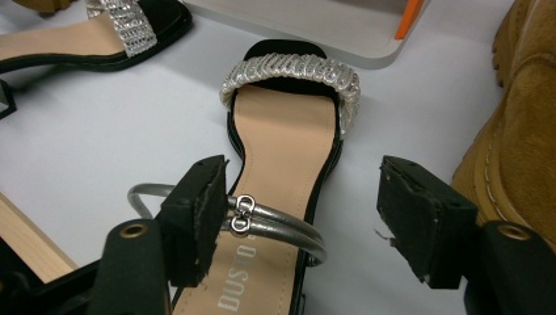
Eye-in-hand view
- Tell me: the spot at [143, 45] or the spot at [392, 205], which is nearer the camera?
- The spot at [392, 205].
- What's the straight distance from the spot at [143, 45] over to the spot at [392, 205]?
- Around 26.6 cm.
- i need the depth for the spot at [129, 66]
- Around 27.5 cm.
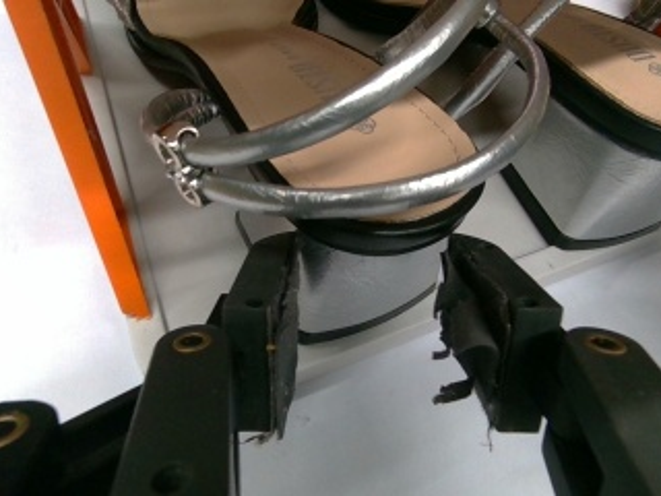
- Tell me: the spot at [315, 453] or the spot at [215, 143], which is nearer the camera?
- The spot at [215, 143].
- What's the straight distance from the spot at [143, 238] over to the spot at [38, 445]?
- Around 9.7 cm.
- i need the depth for the spot at [93, 38]
- Around 19.2 cm.
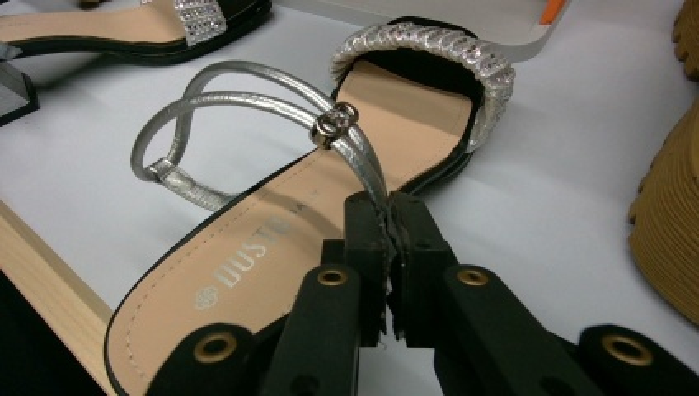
- Tell me: the spot at [368, 35] or the spot at [554, 269], which is nearer the camera?
- The spot at [554, 269].
- What's the straight distance from the spot at [546, 259] over to the spot at [554, 269]?
- Around 0.5 cm.
- i need the depth for the spot at [670, 126]
- Around 18.1 cm.
